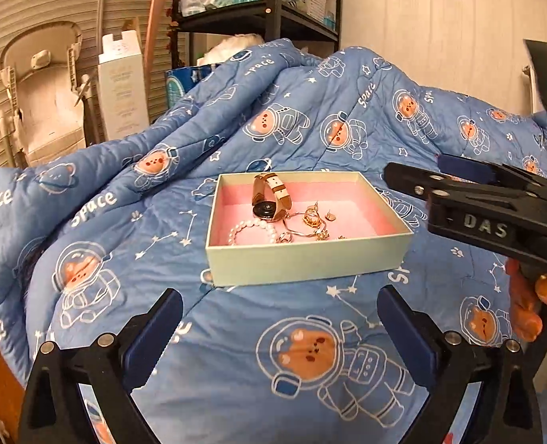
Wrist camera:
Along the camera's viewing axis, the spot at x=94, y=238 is 230 mm out.
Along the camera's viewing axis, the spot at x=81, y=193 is 246 mm out.
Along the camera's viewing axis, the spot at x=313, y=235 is 289 mm out.
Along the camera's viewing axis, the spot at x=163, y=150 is 337 mm out.
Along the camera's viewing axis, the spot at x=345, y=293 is 217 mm out.
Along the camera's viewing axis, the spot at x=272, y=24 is 568 mm out.
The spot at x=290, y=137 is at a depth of 414 mm.
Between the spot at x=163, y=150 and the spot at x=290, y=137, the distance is 218 mm.
